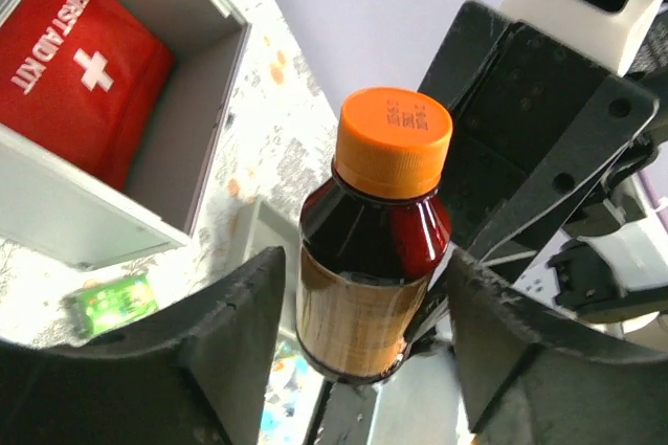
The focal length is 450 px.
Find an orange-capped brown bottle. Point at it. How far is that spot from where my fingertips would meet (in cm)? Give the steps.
Where the fingertips would meet: at (362, 257), depth: about 14.9 cm
Orange-capped brown bottle: at (374, 219), depth: about 11.5 cm
Ahead = object depth - fingertip depth = 11.5 - 14.9 = -3.4 cm
Right of the fingertips: about 0.4 cm
Down from the fingertips: about -1.4 cm
Distance = sqrt(ahead^2 + right^2 + down^2) = sqrt((-3.4)^2 + 0.4^2 + (-1.4)^2) = 3.7 cm
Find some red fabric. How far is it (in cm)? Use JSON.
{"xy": [68, 30], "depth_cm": 35.6}
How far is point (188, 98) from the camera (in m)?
0.425
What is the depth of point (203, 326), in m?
0.082
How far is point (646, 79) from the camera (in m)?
0.225
